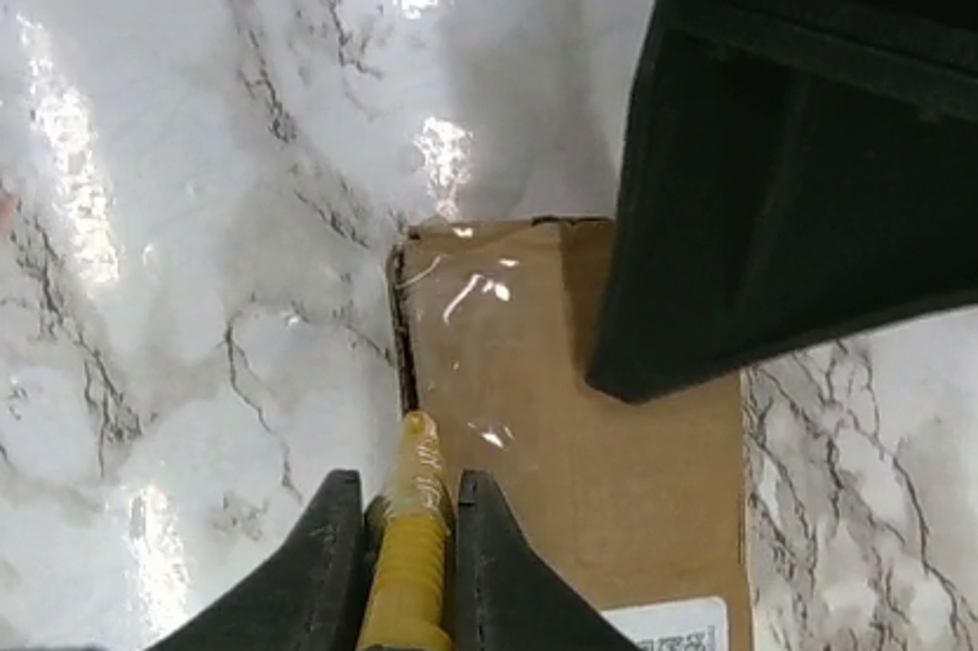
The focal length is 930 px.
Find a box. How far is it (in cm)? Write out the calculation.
Location: (624, 494)
Edges: (428, 226), (751, 621)
Span in the image = sqrt((751 - 428)^2 + (621 - 226)^2) = 510 px
Real span: about 11.0 cm
Distance from the camera = focal length * real span / span in the image = 930 * 11.0 / 510 = 20.1 cm
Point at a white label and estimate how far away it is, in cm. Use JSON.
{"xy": [671, 631], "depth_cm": 19.8}
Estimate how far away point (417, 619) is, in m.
0.09
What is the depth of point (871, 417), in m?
0.28
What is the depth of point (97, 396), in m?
0.26
